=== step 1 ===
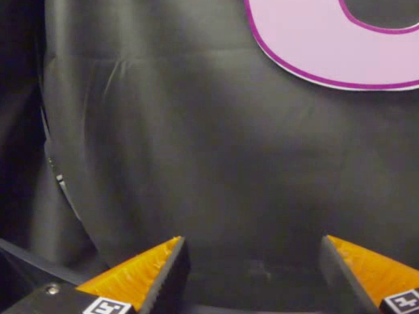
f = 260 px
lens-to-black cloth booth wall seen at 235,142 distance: 263 millimeters.
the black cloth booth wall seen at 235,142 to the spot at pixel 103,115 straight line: 154 millimeters.
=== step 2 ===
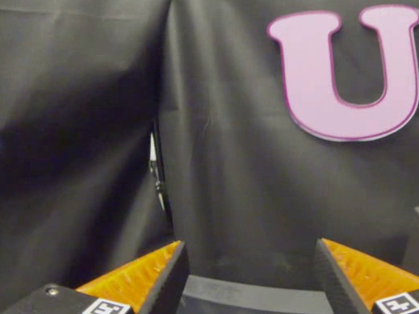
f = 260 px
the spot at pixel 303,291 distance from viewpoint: 292 millimeters.
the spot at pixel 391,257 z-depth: 231 millimeters.
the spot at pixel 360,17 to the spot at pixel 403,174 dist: 202 millimeters.
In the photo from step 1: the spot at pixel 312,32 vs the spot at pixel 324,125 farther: The spot at pixel 324,125.
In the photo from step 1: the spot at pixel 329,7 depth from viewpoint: 177 millimeters.
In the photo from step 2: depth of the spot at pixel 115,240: 360 millimeters.
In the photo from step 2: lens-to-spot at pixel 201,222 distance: 330 millimeters.
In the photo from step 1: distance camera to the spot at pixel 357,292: 79 millimeters.
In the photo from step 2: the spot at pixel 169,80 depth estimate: 330 millimeters.
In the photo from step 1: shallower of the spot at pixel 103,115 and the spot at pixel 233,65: The spot at pixel 233,65.
